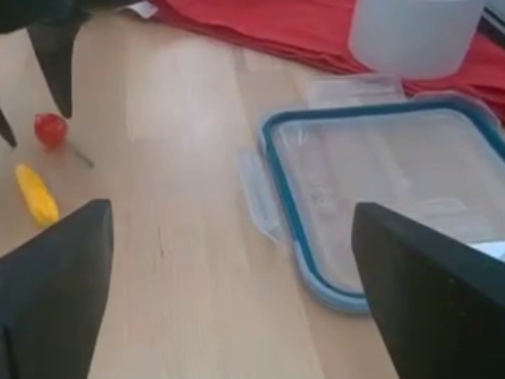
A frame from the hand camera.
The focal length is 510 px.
How far must the jaws travel forward to reach the level of the blue-rimmed lid @ (417, 156)? No need to be exact.
approx. 23 cm
Is the blue-rimmed lid @ (417, 156) to your left, gripper-wise? (Y/N)
N
